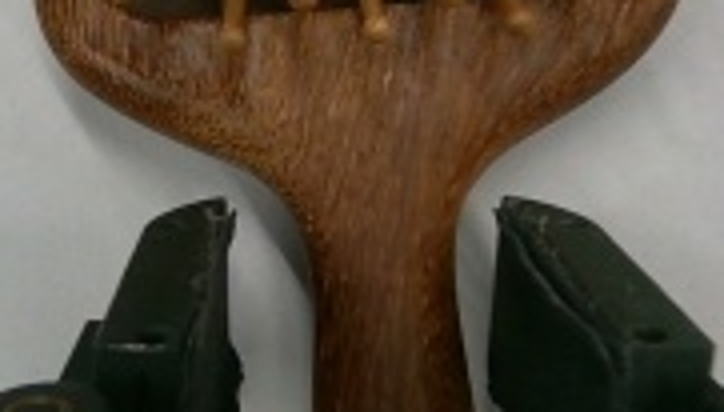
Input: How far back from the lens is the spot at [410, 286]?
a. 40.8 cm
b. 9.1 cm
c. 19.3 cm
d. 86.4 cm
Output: b. 9.1 cm
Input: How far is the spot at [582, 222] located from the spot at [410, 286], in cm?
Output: 1.9 cm.
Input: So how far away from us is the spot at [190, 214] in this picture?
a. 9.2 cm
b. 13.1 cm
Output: a. 9.2 cm
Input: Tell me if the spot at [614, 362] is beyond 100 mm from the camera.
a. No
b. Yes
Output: a. No
